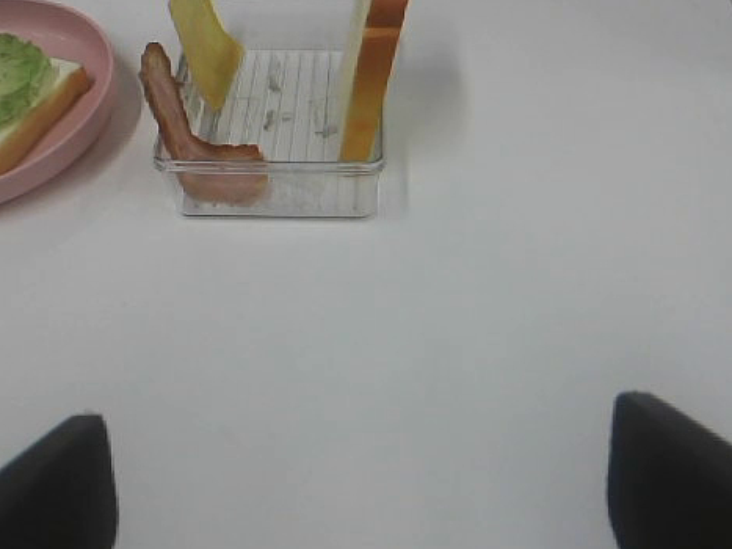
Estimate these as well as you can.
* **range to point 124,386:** 40.2 cm
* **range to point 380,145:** 45.9 cm
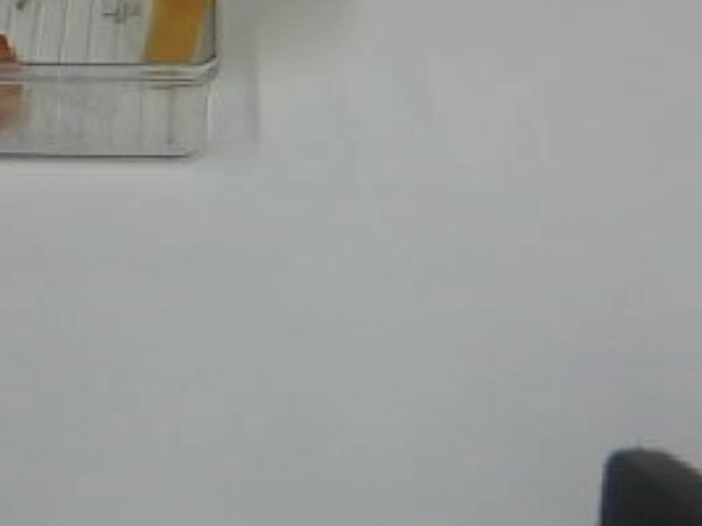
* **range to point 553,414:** 42.0 cm
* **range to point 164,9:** 46.2 cm
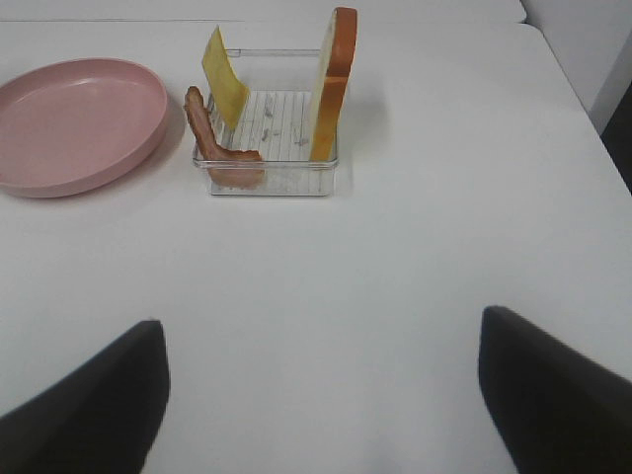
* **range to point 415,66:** 61.8 cm
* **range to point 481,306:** 39.7 cm
